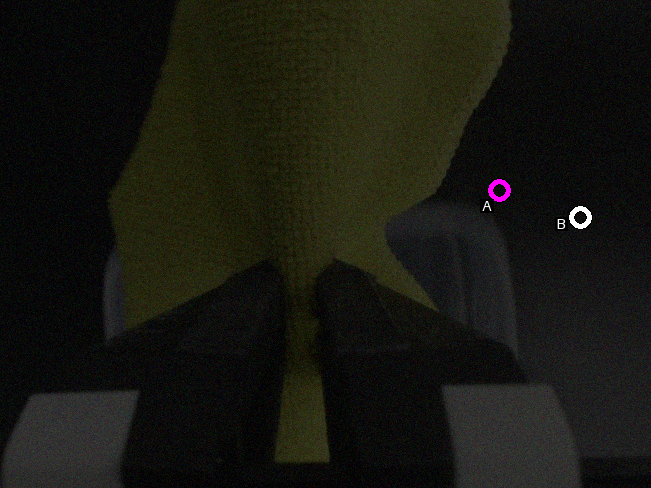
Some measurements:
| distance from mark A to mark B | 0.05 meters |
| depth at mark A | 0.37 meters |
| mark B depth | 0.37 meters |
